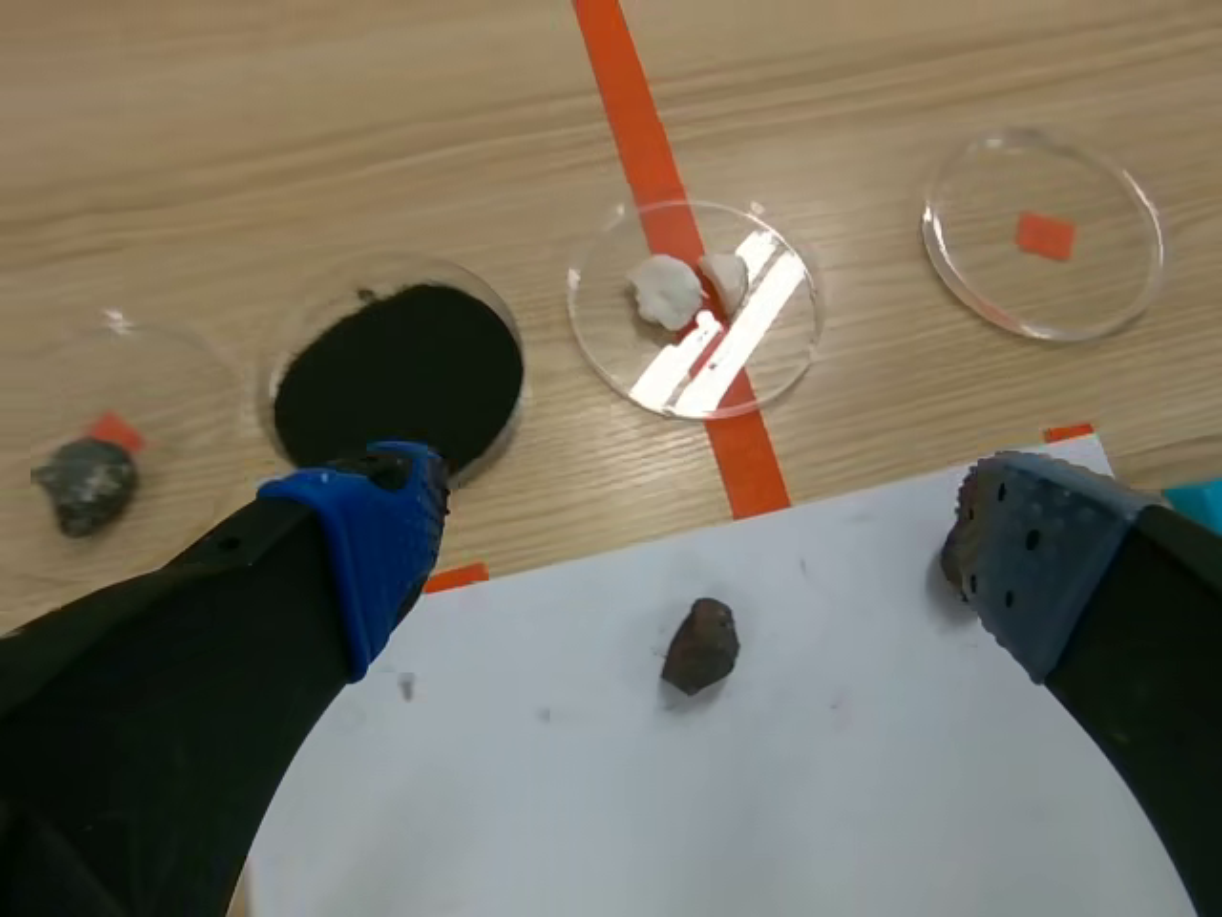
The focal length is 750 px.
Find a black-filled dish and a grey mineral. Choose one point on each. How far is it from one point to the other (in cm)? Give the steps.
Black-filled dish: at (398, 373), depth ~ 24.1 cm
Grey mineral: at (86, 476), depth ~ 21.7 cm
Gap across the image ~ 9.1 cm
Depth gap = 24.1 - 21.7 = 2.4 cm
Distance = sqrt(gap across the image**2 + depth gap**2) = sqrt(9.1**2 + 2.4**2) = 9.4 cm
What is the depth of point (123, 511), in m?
0.230
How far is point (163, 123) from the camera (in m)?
0.270
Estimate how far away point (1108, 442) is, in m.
0.248
